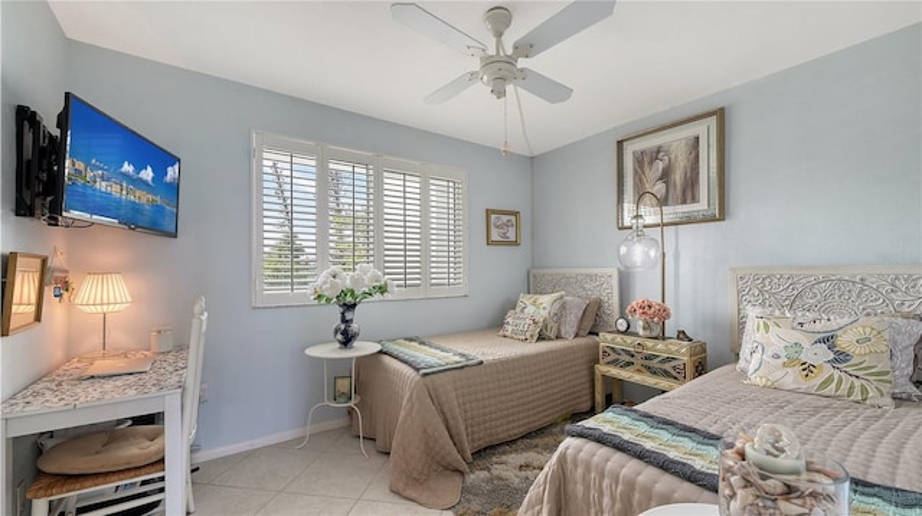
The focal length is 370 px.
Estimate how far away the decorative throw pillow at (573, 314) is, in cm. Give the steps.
Edge pixels: (577, 296), (568, 339)
Real size ~ 38.7 cm
Apparent size = sqrt((577 - 568)**2 + (339 - 296)**2) = 44 px
Distance = focal length * real size / apparent size = 370 * 38.7 / 44 = 325.4 cm
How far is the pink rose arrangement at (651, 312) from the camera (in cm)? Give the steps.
Edge pixels: (627, 306), (671, 315)
Real size ~ 32.6 cm
Apparent size = sqrt((671 - 627)**2 + (315 - 306)**2) = 45 px
Distance = focal length * real size / apparent size = 370 * 32.6 / 45 = 268.0 cm
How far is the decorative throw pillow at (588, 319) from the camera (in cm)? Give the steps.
Edge pixels: (596, 296), (582, 336)
Real size ~ 38.6 cm
Apparent size = sqrt((596 - 582)**2 + (336 - 296)**2) = 42 px
Distance = focal length * real size / apparent size = 370 * 38.6 / 42 = 340.0 cm
